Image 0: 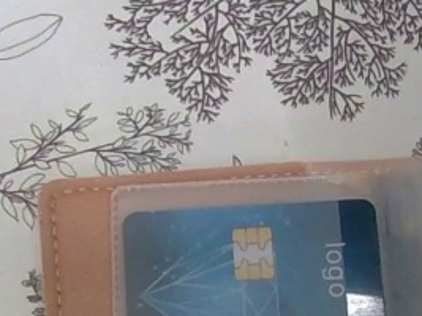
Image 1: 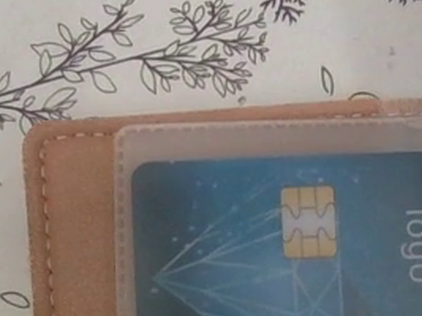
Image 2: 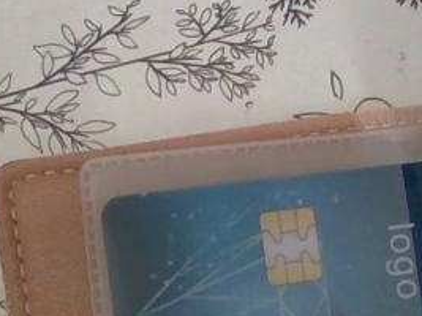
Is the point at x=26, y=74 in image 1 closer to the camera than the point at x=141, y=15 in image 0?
Yep
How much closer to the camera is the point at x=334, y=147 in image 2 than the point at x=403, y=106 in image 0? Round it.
5 centimetres
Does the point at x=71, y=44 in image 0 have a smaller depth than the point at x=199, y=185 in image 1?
Nope
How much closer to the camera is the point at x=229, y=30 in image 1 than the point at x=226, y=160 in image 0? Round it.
3 centimetres
